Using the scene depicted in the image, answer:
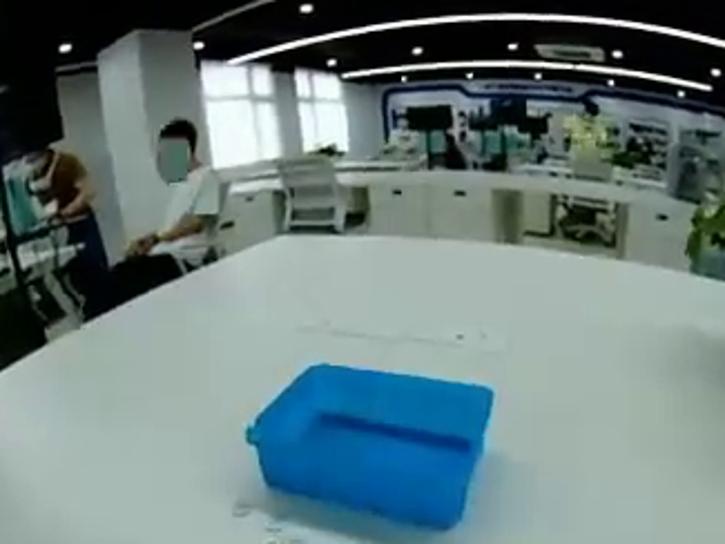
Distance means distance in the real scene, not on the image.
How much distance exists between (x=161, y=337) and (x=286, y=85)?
5.83 metres

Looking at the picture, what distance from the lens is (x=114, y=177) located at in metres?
3.79

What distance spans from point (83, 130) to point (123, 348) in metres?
4.25

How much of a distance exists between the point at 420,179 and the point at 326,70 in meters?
4.04

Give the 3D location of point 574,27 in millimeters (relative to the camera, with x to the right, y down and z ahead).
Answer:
(2237, -2794, 4240)

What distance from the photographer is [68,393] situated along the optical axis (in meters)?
0.53

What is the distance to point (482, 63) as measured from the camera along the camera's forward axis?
5.45 metres

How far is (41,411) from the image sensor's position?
48.1 centimetres

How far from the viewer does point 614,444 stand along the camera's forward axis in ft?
1.20

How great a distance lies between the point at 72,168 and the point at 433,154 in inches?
153.29

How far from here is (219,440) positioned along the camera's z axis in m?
0.41

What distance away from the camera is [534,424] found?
408mm

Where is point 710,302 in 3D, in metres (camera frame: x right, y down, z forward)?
(0.674, 0.009, 0.734)

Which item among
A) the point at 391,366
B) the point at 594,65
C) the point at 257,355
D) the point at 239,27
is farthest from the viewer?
the point at 594,65

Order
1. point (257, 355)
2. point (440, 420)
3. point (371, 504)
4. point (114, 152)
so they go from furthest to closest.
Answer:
point (114, 152) > point (257, 355) > point (440, 420) > point (371, 504)

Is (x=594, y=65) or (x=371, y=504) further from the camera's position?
(x=594, y=65)

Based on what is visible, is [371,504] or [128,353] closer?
[371,504]

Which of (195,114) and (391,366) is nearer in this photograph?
(391,366)

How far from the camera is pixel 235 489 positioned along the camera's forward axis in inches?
13.45

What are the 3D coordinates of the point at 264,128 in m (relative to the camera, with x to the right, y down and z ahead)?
(-1.198, -1.885, 5.738)

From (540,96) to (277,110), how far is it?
3.28 meters

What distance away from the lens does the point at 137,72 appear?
3372 mm

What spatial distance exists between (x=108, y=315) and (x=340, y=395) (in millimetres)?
615
